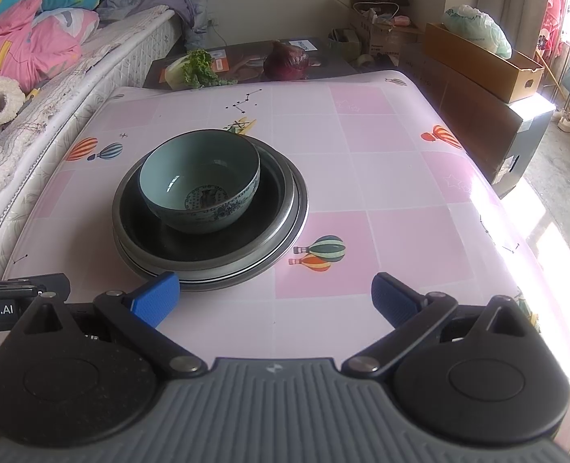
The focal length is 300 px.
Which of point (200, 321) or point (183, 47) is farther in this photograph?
point (183, 47)

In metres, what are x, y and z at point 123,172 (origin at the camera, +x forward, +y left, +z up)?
(0.373, 0.225, 0.079)

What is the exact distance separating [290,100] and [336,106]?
0.256 feet

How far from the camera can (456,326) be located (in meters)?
0.07

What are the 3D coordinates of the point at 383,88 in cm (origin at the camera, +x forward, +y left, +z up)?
(50.6, -18.9, 26.6)

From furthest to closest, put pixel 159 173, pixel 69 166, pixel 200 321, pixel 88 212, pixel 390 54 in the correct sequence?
pixel 390 54
pixel 69 166
pixel 88 212
pixel 159 173
pixel 200 321

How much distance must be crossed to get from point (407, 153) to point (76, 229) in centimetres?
44.4

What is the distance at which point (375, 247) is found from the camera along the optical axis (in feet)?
0.97

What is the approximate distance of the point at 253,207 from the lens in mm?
283

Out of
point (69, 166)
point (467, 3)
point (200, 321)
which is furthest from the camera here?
point (467, 3)

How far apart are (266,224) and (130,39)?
95.6cm

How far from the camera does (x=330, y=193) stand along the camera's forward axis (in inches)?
13.42

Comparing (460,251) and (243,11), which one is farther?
(243,11)

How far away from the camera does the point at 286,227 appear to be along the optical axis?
258mm

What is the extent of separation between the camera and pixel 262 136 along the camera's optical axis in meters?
0.41

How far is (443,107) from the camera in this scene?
89.4cm

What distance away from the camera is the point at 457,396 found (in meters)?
0.04

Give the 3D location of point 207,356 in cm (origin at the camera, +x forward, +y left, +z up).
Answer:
(23.1, 6.3, -10.5)

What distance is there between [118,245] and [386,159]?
0.33 m

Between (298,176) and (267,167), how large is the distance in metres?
0.03

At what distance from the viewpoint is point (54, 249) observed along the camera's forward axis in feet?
0.96

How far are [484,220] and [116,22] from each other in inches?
56.82

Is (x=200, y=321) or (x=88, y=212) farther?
(x=88, y=212)
